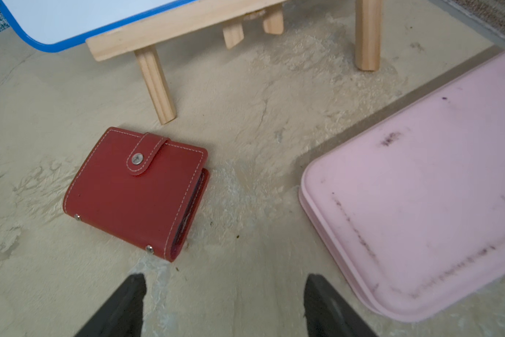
From where the picture was taken, the red wallet at [134, 192] is about 19.2 centimetres away.
In the gripper's forward direction, the gap from the tips to the pink case at [434, 203] measures 4.5 centimetres.
Relative to where the gripper currently aims, the pink case at [434, 203] lies 11.2 centimetres right and 0.5 centimetres up.
